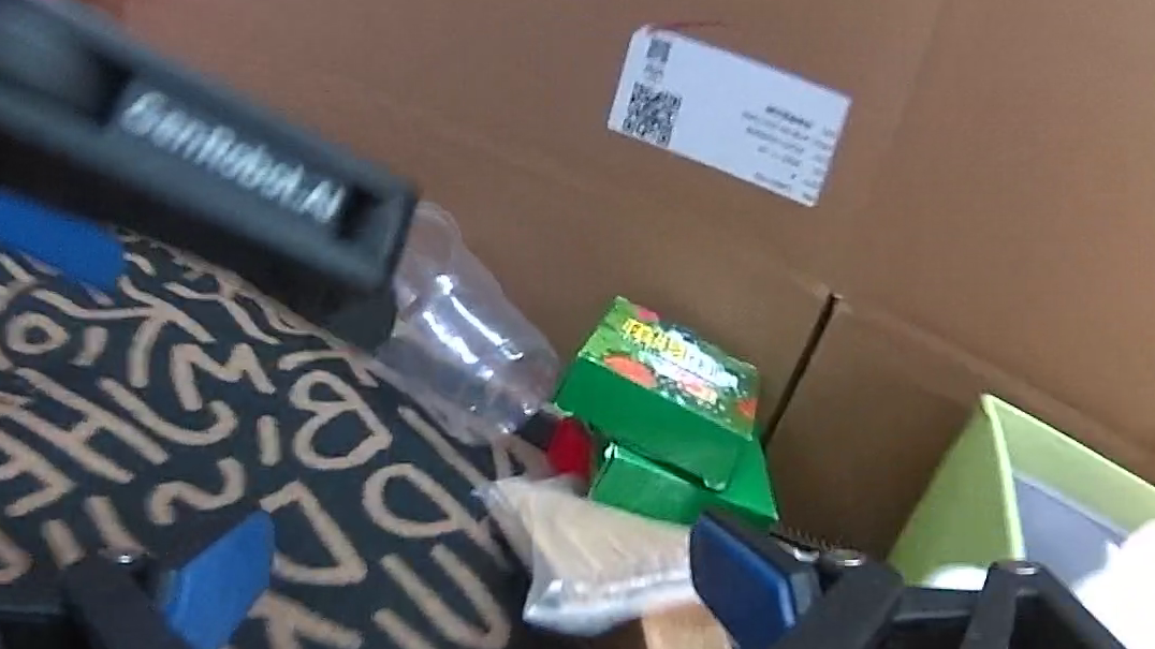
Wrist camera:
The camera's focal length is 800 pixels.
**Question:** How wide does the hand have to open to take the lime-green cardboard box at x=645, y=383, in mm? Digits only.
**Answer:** 61

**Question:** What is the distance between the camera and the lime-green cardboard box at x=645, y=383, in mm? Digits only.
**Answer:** 241

